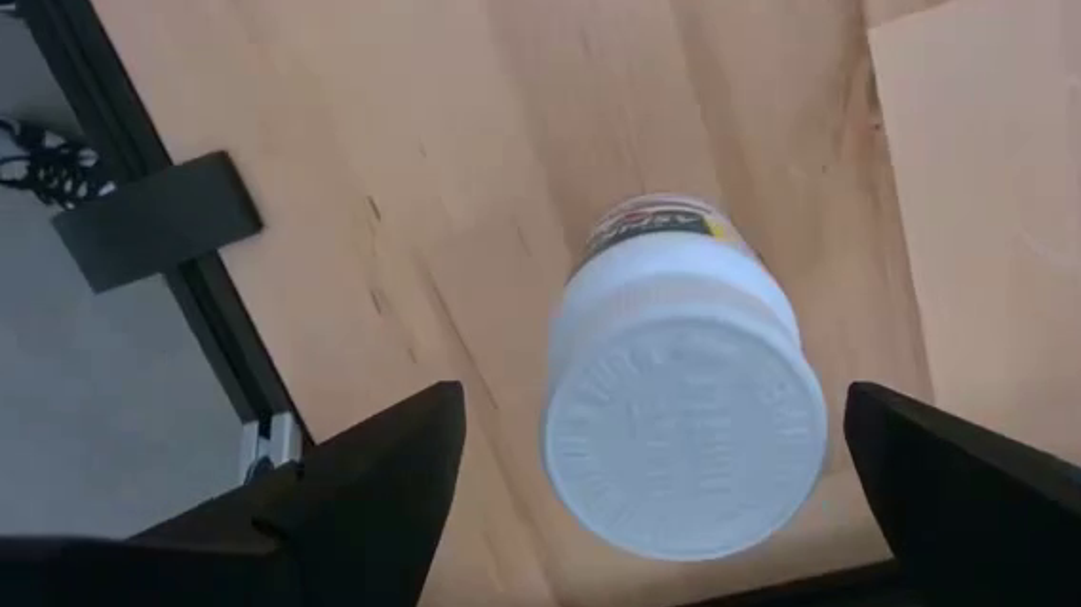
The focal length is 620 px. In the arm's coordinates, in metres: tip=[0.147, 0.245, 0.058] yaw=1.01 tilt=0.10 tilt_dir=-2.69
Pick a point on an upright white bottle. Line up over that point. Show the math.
Upright white bottle: at (687, 419)
Spot straight below the gripper: (663, 404)
Offset right in the image ≈ 0.003 m
Offset up in the image ≈ 0.008 m (as if seen from straight overhead; perspective puts the point's pixel below the landing spot)
Image right, in the arm's axes = (cos(yaw), sin(yaw)) = (cos(1.01), sin(1.01)) = (0.532, 0.847)
Image up, in the arm's axes = (-sin(yaw), cos(yaw)) = (-0.847, 0.532)
Move = offset right × image right + offset up × image up = 0.003 × (0.532, 0.847) + 0.008 × (-0.847, 0.532) = (-0.005, 0.007) m
Target = tip + move = (0.147, 0.245) + (-0.005, 0.007) = (0.142, 0.252) m
Distance to move = √((-0.005)² + 0.007²) = 0.009 m
Lined up already (within 0.02 m)? 0.009 < 0.02, so yes
